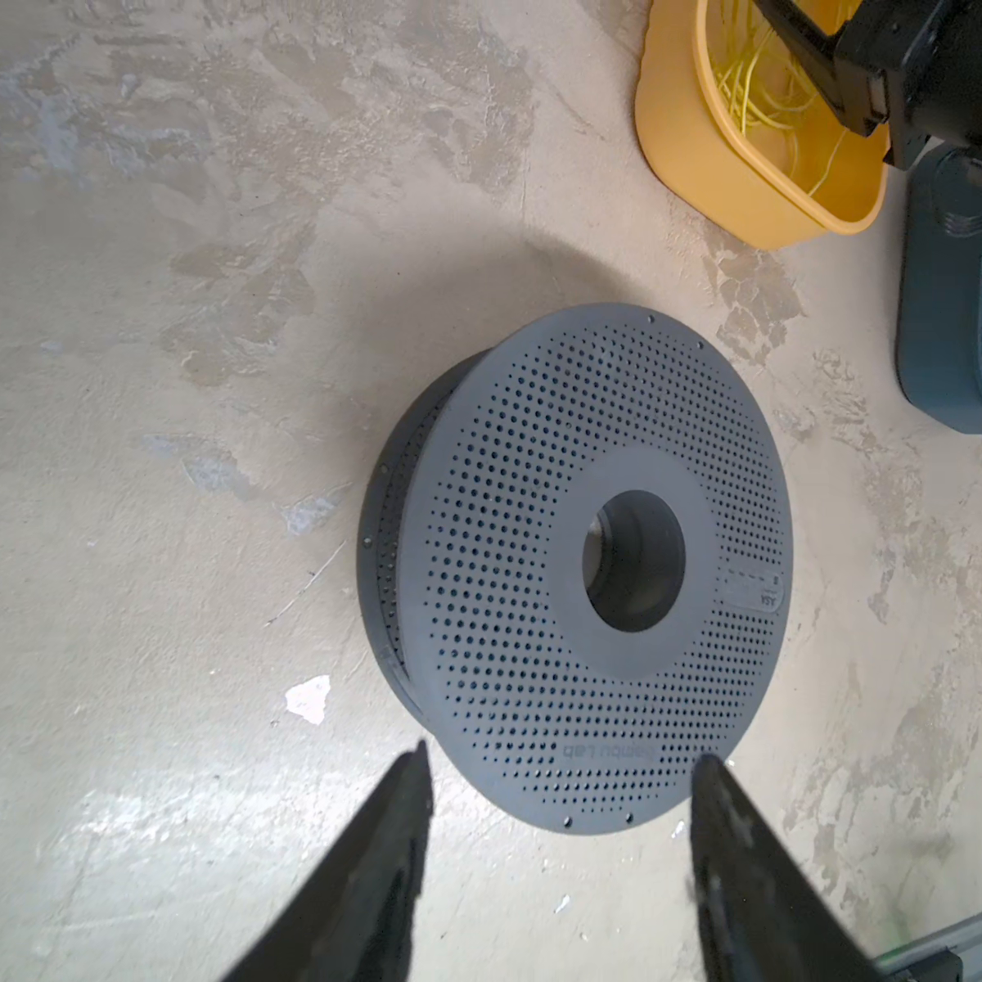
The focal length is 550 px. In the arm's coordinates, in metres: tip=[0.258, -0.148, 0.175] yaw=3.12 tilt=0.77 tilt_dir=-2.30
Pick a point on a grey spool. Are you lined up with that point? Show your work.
Grey spool: at (572, 581)
Where the gripper would land, going straight down: (347, 638)
Offset right in the image ~ 0.067 m
Offset up in the image ~ 0.023 m
Image right, in the arm's axes = (cos(yaw), sin(yaw)) = (cos(3.12), sin(3.12)) = (-1.000, 0.022)
Image up, in the arm's axes = (-sin(yaw), cos(yaw)) = (-0.022, -1.000)
Move = offset right * image right + offset up * image up = 0.067 * (-1.000, 0.022) + 0.023 * (-0.022, -1.000) = (-0.068, -0.022) m
New position = tip + move = (0.258, -0.148) + (-0.068, -0.022) = (0.190, -0.170) m
Distance to move = sqrt((-0.068)**2 + (-0.022)**2) = 0.071 m
Lined up (within 0.02 m)? 0.071 >= 0.02, so no
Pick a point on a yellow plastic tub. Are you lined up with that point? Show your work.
Yellow plastic tub: at (719, 168)
Where the gripper would land, going straight down: (347, 638)
Offset right in the image ~ 0.170 m
Offset up in the image ~ 0.221 m
Image right, in the arm's axes = (cos(yaw), sin(yaw)) = (cos(3.12), sin(3.12)) = (-1.000, 0.022)
Image up, in the arm's axes = (-sin(yaw), cos(yaw)) = (-0.022, -1.000)
Move = offset right * image right + offset up * image up = 0.170 * (-1.000, 0.022) + 0.221 * (-0.022, -1.000) = (-0.175, -0.217) m
New position = tip + move = (0.258, -0.148) + (-0.175, -0.217) = (0.083, -0.365) m
Distance to move = sqrt((-0.175)**2 + (-0.217)**2) = 0.279 m
Lined up (within 0.02 m)? 0.279 >= 0.02, so no
